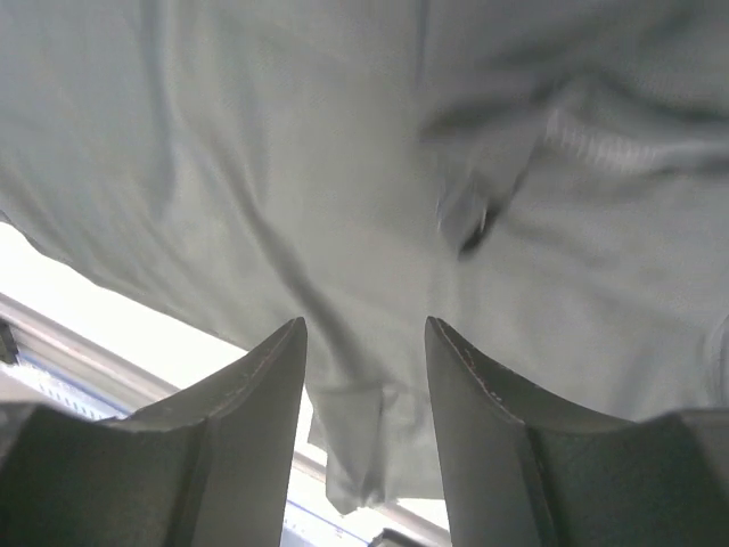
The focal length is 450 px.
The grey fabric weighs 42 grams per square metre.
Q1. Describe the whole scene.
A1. A large piece of grey, wrinkled fabric fills most of the view. Two dark gripper fingers reach in from the bottom, and a bright white area with pale bars running diagonally shows at the lower left.

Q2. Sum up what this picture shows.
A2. A close view of creased grey fabric with two dark gripper fingers in front of it.

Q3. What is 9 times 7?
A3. 63

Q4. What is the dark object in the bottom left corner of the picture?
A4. It is one of the gripper's fingers.

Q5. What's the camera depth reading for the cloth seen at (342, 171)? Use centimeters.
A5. 19.5

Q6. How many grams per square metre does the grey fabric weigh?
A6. 42 grams per square metre

